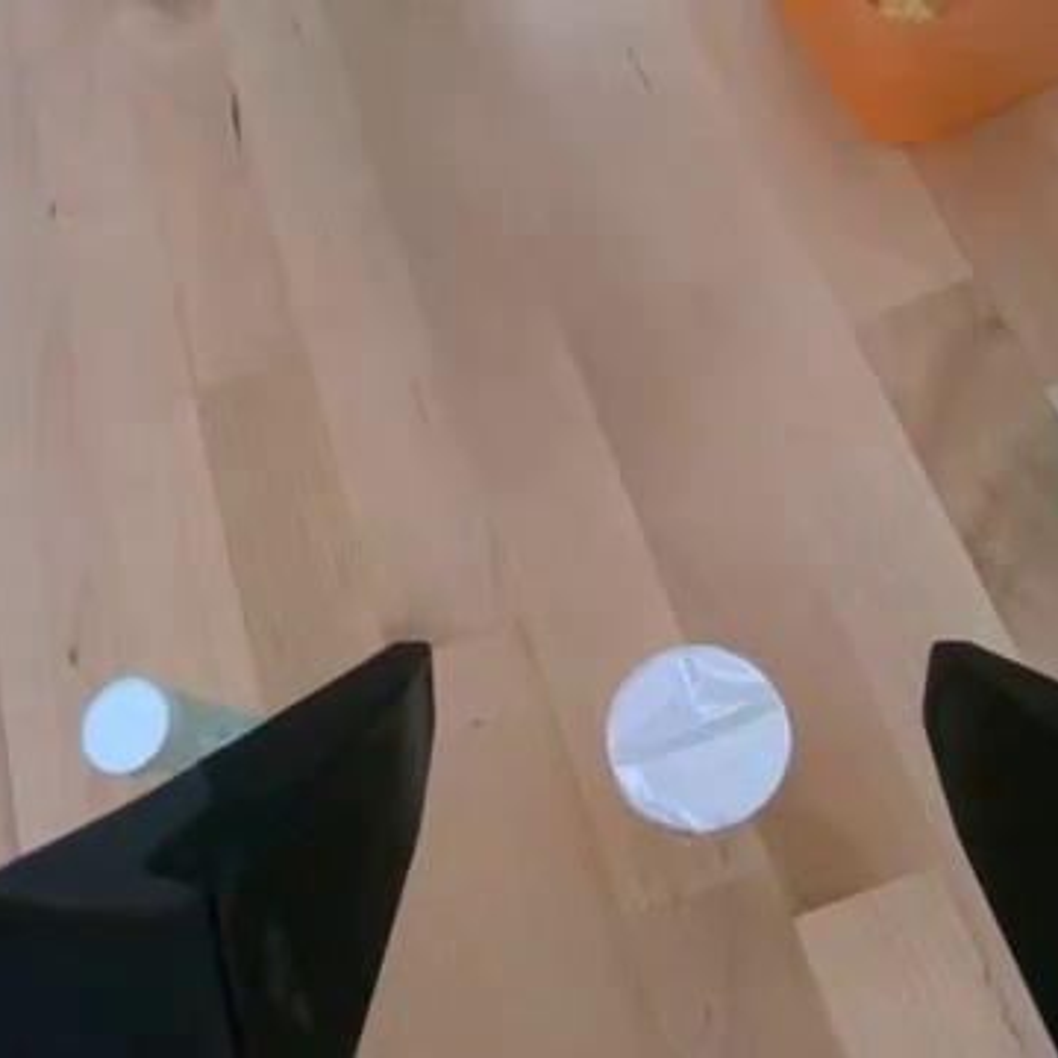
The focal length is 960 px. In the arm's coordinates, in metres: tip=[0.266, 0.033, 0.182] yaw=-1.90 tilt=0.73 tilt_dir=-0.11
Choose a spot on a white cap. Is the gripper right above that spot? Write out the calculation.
White cap: at (697, 709)
Spot straight below the gripper: (740, 787)
Error right in the picture ≈ -0.010 m
Error up in the picture ≈ 0.019 m
Picture right, in the arm's axes = (cos(yaw), sin(yaw)) = (cos(-1.90), sin(-1.90)) = (-0.323, -0.946)
Picture up, in the arm's axes = (-sin(yaw), cos(yaw)) = (0.946, -0.323)
Move = error right · picture right + error up · picture up = -0.010 · (-0.323, -0.946) + 0.019 · (0.946, -0.323) = (0.021, 0.003) m
Goal = tip + move = (0.266, 0.033) + (0.021, 0.003) = (0.287, 0.036) m
Length of the move = √(0.021² + 0.003²) = 0.021 m
Lined up (within 0.02 m)? 0.021 ≥ 0.02, so no
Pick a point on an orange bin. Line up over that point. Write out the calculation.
Orange bin: at (927, 74)
Spot straight below the gripper: (740, 787)
Error right in the picture ≈ 0.072 m
Error up in the picture ≈ 0.235 m
Picture right, in the arm's axes = (cos(yaw), sin(yaw)) = (cos(-1.90), sin(-1.90)) = (-0.323, -0.946)
Picture up, in the arm's axes = (-sin(yaw), cos(yaw)) = (0.946, -0.323)
Move = error right · picture right + error up · picture up = 0.072 · (-0.323, -0.946) + 0.235 · (0.946, -0.323) = (0.199, -0.144) m
Goal = tip + move = (0.266, 0.033) + (0.199, -0.144) = (0.465, -0.111) m
Length of the move = √(0.199² + (-0.144)²) = 0.246 m
Lined up before moving (within 0.02 m)? 0.246 ≥ 0.02, so no
